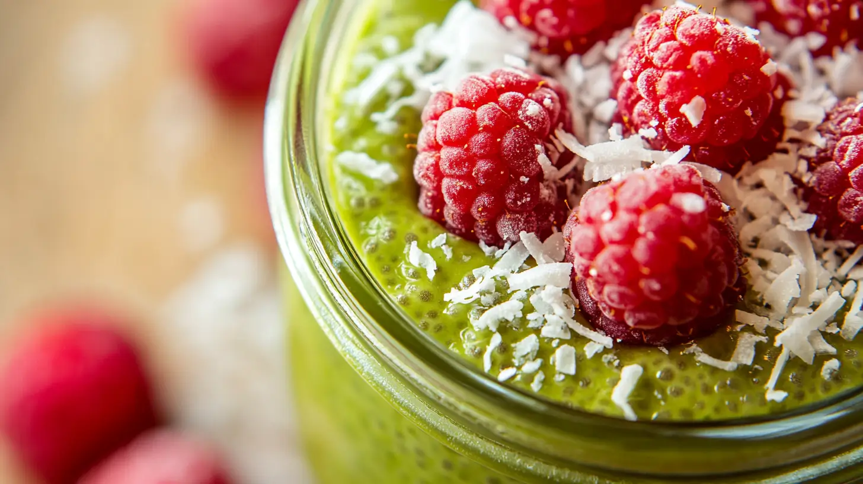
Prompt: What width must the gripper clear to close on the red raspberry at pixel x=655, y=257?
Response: 1.9 cm

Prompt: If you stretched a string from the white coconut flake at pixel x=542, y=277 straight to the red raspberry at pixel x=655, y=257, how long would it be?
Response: 1.5 cm

